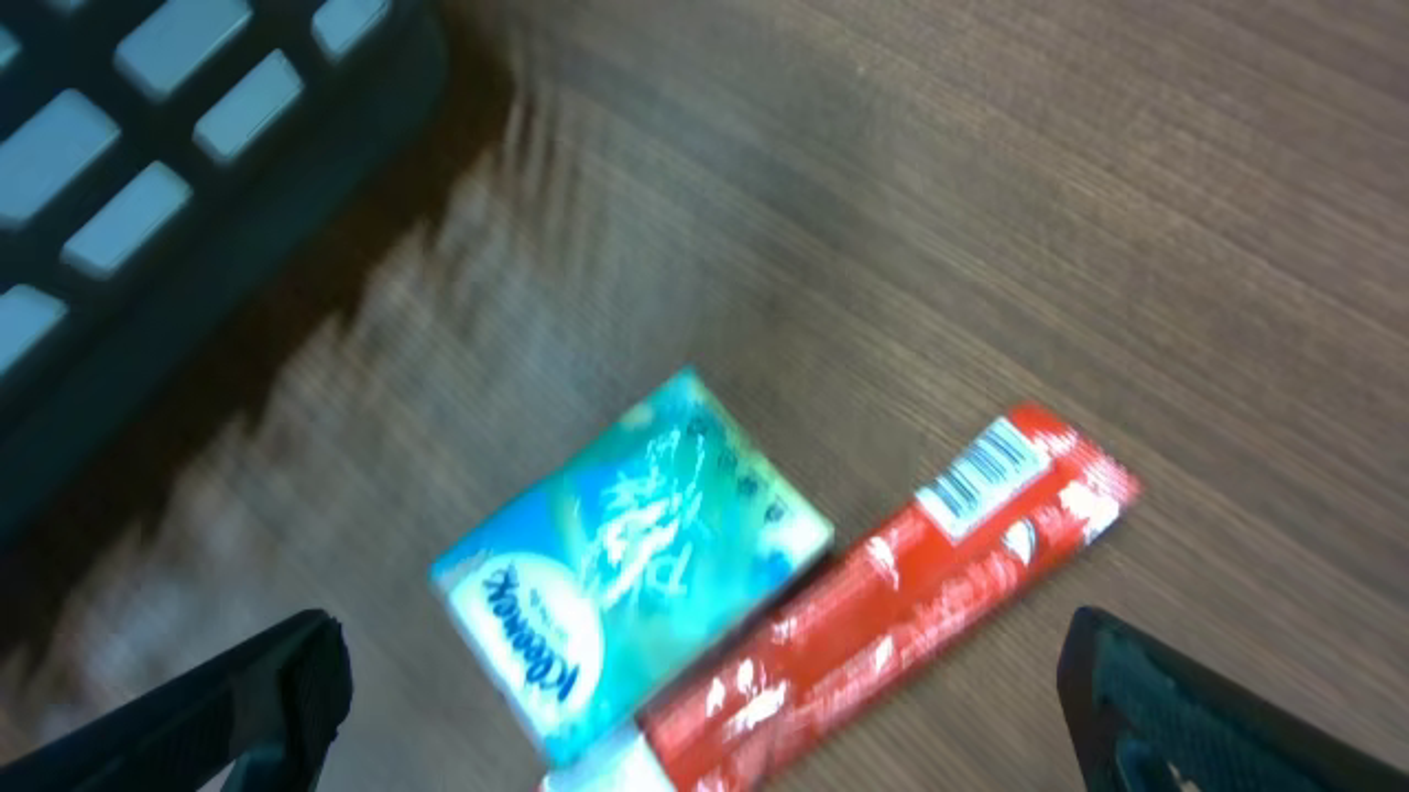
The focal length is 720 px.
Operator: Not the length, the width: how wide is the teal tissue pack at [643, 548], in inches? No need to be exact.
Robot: about 2 in
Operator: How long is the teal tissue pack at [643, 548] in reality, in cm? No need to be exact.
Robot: about 7 cm
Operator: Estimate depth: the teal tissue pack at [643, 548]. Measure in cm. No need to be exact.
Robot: about 15 cm
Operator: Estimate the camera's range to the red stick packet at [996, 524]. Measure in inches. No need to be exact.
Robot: about 6 in
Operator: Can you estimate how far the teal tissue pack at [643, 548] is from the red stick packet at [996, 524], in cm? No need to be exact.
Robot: about 8 cm
